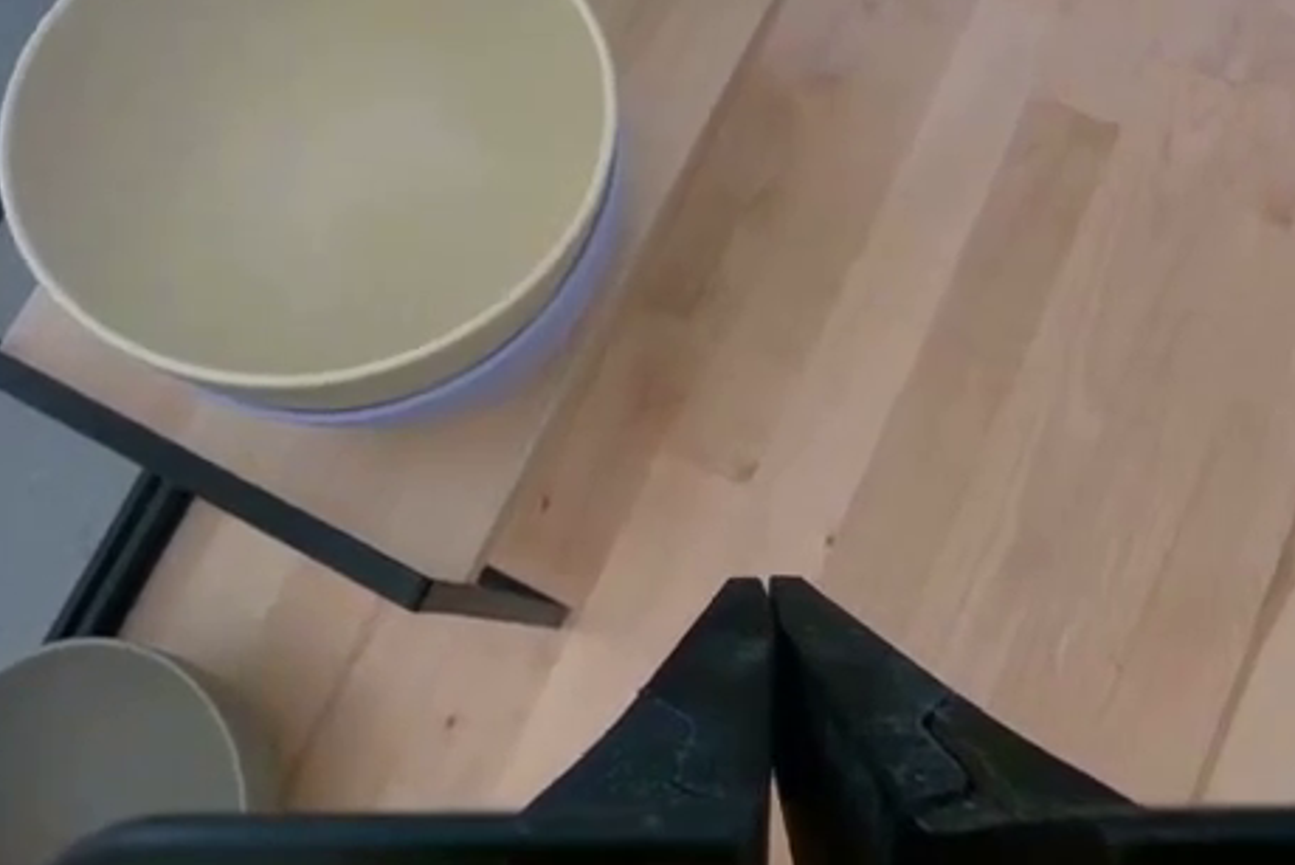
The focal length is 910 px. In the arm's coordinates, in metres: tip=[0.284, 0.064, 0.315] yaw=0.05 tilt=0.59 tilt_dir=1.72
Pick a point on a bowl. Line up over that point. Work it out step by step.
Bowl: at (99, 736)
Spot straight below the gripper: (768, 667)
Offset right in the image ~ -0.303 m
Offset up in the image ~ -0.031 m
Image right, in the arm's axes = (cos(yaw), sin(yaw)) = (cos(0.05), sin(0.05)) = (0.999, 0.050)
Image up, in the arm's axes = (-sin(yaw), cos(yaw)) = (-0.050, 0.999)
Move = offset right * image right + offset up * image up = -0.303 * (0.999, 0.050) + (-0.031) * (-0.050, 0.999) = (-0.301, -0.046) m
Target = tip + move = (0.284, 0.064) + (-0.301, -0.046) = (-0.017, 0.018) m
Length of the move = sqrt((-0.301)**2 + (-0.046)**2) = 0.304 m
Already lined up (within 0.02 m)? 0.304 >= 0.02, so no
